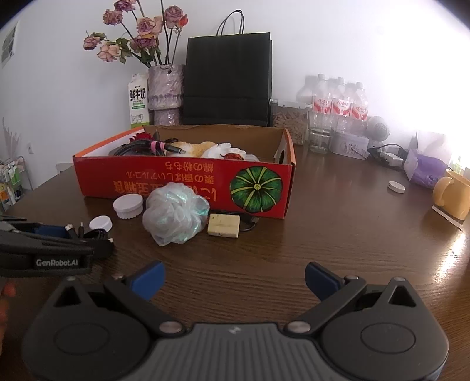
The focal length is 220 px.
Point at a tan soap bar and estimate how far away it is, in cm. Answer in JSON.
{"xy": [224, 225], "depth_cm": 22.8}
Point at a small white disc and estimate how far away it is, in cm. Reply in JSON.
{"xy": [396, 187], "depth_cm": 36.0}
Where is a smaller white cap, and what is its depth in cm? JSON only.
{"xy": [101, 223], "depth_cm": 22.8}
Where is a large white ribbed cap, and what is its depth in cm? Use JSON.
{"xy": [128, 206], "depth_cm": 25.3}
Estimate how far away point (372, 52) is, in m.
0.457
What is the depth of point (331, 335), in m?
0.049
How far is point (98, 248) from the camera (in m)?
0.178
